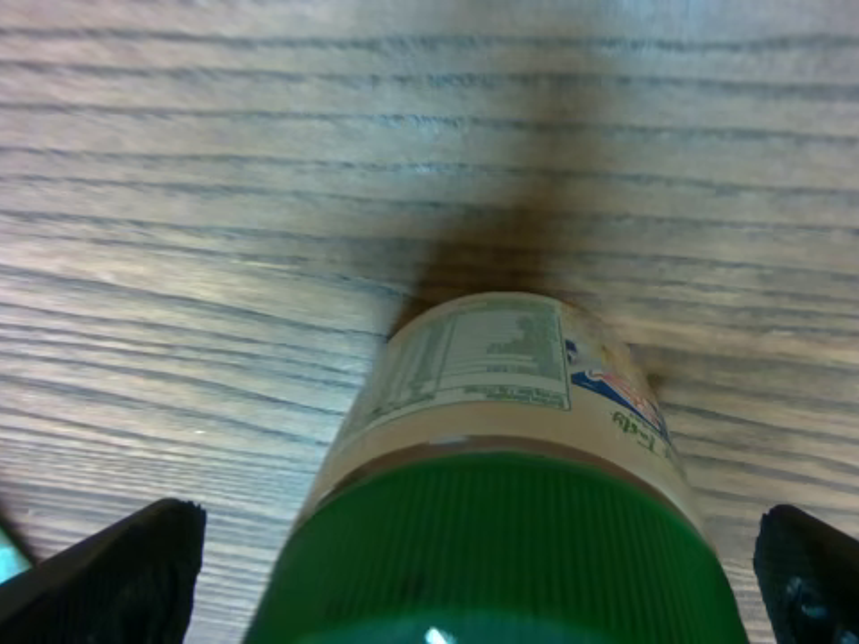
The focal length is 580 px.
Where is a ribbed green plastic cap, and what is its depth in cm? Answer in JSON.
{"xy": [512, 548], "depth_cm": 6.2}
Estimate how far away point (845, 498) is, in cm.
14.3
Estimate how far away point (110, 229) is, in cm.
12.8
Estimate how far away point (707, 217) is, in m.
0.119
